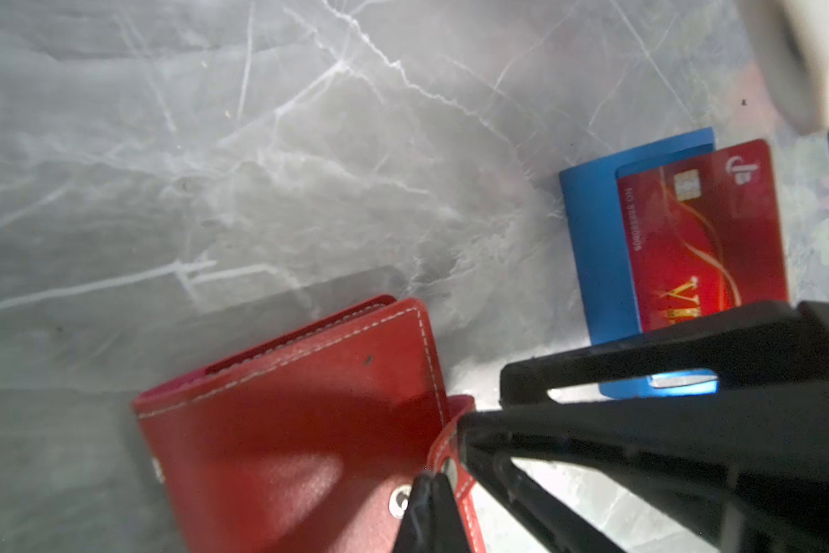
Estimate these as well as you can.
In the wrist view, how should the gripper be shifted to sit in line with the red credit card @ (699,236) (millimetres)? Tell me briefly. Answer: 108 millimeters right and 33 millimeters up, then it's aligned.
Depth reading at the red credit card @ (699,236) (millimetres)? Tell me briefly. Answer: Looks like 155 millimeters.
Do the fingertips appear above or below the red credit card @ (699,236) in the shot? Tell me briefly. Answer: The fingertips appear below the red credit card @ (699,236) in the shot.
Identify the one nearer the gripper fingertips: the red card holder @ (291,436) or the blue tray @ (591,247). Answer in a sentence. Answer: The red card holder, it's closer.
